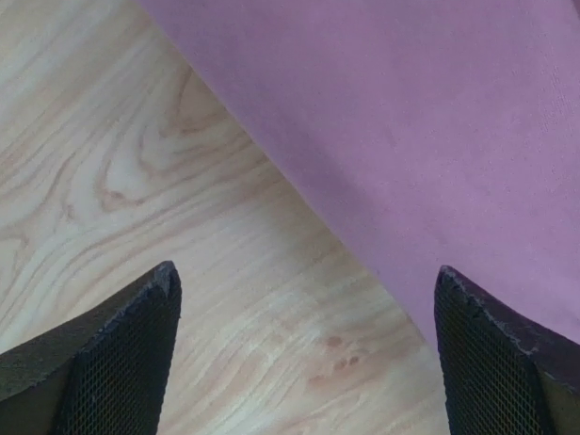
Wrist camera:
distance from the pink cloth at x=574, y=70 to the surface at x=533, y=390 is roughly 5.0 in
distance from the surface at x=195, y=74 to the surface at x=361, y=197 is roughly 2.6 in
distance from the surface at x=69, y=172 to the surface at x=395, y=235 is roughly 4.3 in
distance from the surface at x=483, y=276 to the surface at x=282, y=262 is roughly 2.7 in
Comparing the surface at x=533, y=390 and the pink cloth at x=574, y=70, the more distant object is the pink cloth at x=574, y=70.
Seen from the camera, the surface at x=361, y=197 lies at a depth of 7.8 in.
